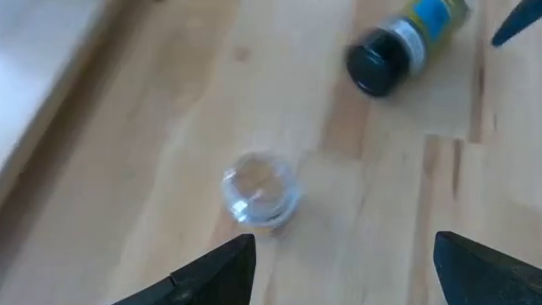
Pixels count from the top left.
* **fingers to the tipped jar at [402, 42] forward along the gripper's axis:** 6.3 inches.
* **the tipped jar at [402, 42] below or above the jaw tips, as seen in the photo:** Above.
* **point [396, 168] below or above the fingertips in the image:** Above.
